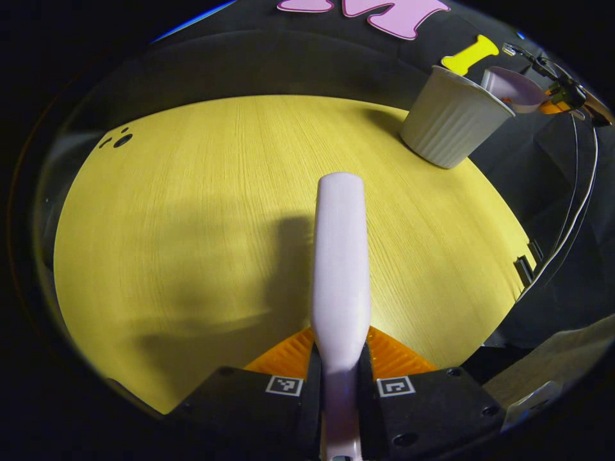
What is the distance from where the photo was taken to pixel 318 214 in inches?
5.34

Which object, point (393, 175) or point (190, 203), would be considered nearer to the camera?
point (190, 203)

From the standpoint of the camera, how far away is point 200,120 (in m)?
0.304

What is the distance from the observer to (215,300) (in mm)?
170

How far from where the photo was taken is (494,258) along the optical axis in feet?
0.829

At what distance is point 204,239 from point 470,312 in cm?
35.4

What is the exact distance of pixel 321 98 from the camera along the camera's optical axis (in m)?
0.416

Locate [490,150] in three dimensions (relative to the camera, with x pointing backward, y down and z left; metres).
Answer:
(-0.464, -0.343, -0.643)

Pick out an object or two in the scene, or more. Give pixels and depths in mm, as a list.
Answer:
- broom [342,256]: 116 mm

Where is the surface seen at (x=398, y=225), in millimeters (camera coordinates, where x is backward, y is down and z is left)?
(-249, -8, -119)

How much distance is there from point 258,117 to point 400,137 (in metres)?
0.306

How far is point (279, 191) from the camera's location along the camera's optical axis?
0.243m

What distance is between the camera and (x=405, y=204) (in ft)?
0.890

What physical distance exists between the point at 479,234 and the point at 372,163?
9.69 inches

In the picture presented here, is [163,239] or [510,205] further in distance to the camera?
[510,205]

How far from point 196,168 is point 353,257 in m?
0.251

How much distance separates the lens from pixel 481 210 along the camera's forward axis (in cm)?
31.5

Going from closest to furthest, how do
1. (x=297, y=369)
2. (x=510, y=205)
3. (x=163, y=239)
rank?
1. (x=297, y=369)
2. (x=163, y=239)
3. (x=510, y=205)
